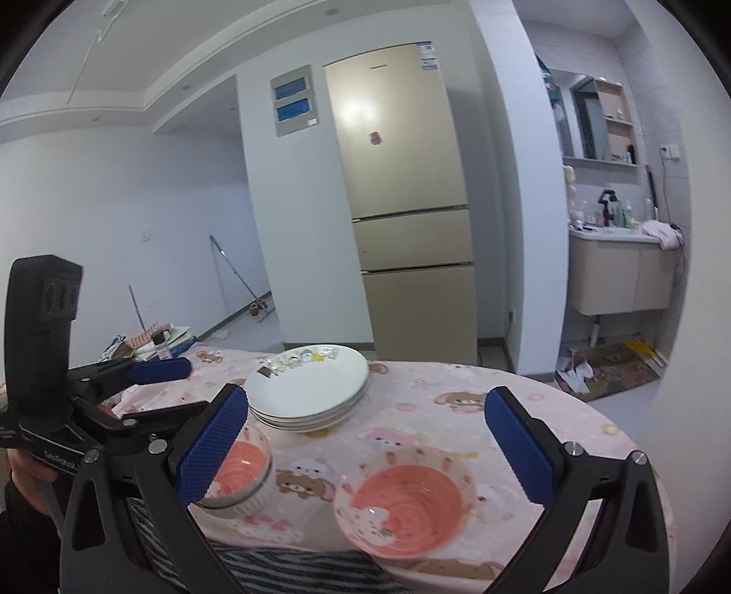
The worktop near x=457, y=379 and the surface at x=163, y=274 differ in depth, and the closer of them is the worktop near x=457, y=379.
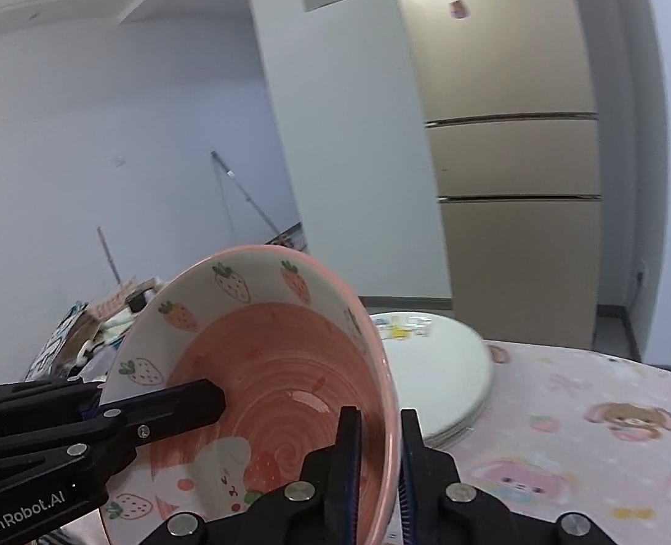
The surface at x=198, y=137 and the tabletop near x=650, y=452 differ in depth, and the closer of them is the tabletop near x=650, y=452.
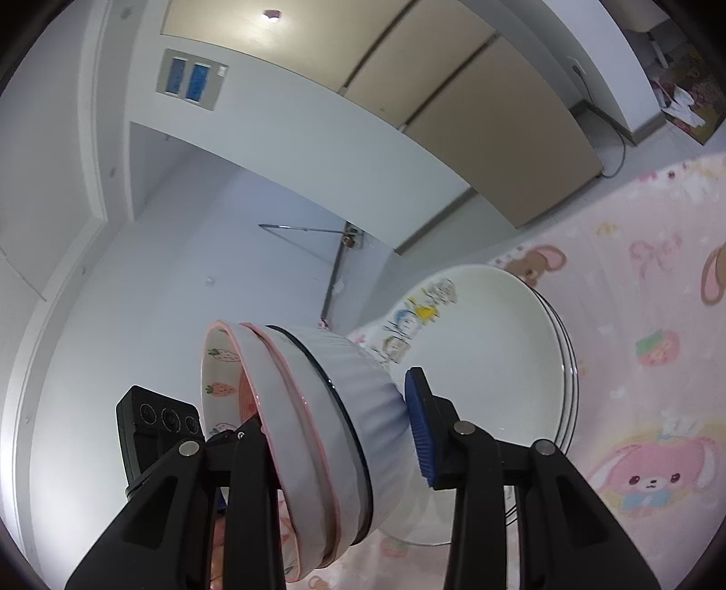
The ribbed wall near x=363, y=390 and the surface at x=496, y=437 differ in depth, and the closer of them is the ribbed wall near x=363, y=390.
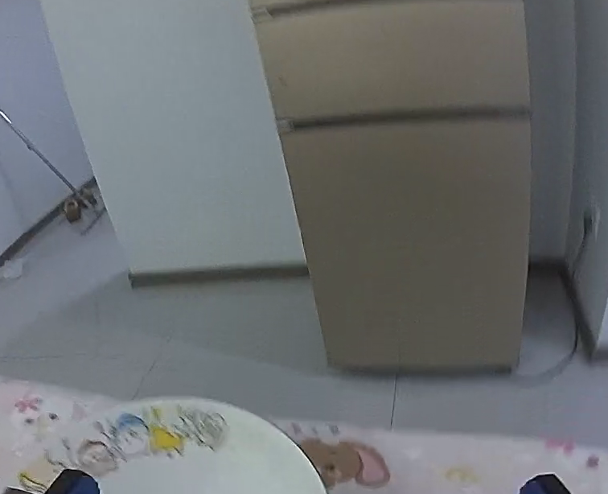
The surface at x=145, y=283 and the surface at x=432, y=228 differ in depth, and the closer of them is the surface at x=432, y=228.
